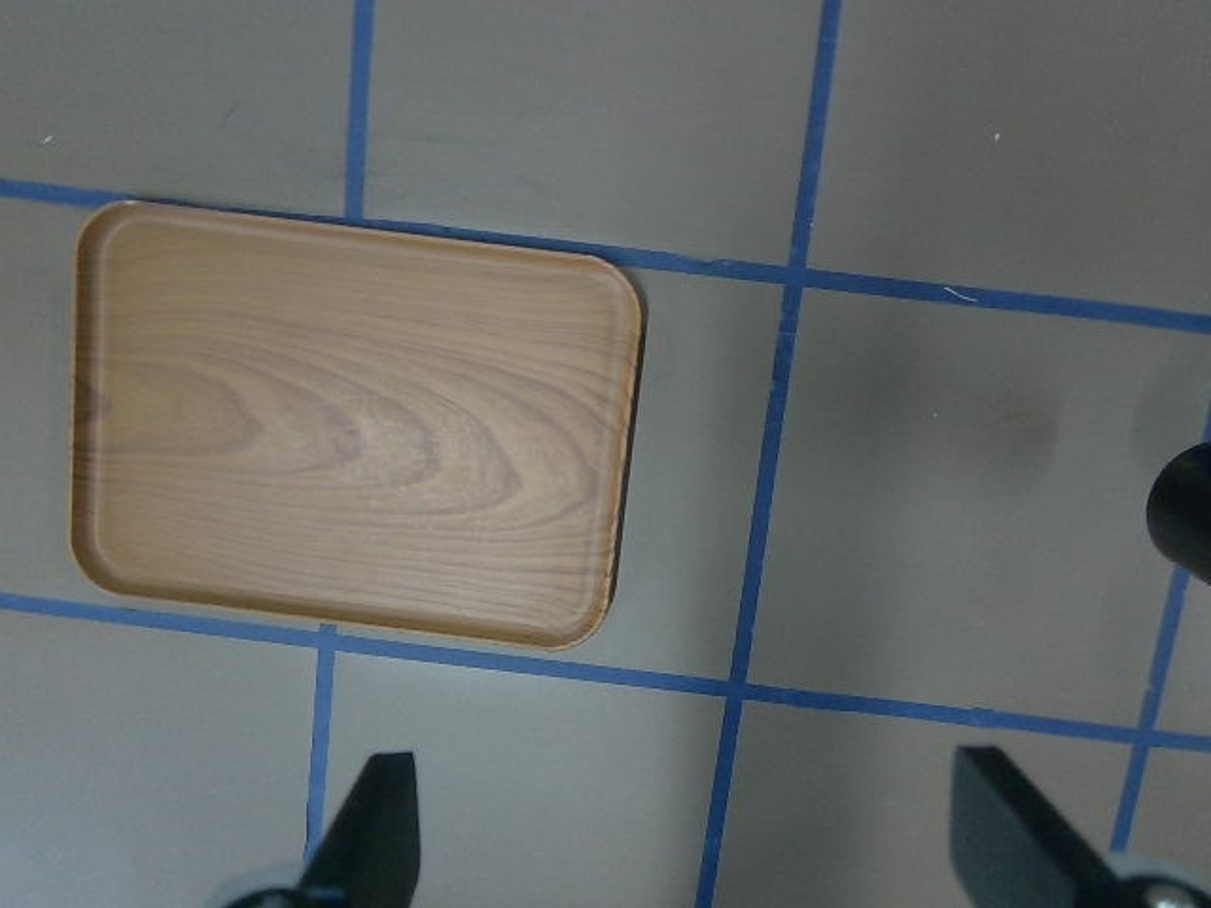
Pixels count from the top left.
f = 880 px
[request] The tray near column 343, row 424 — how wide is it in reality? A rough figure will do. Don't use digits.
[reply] Twenty-two centimetres.
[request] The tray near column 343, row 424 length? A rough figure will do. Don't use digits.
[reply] Thirty-one centimetres.
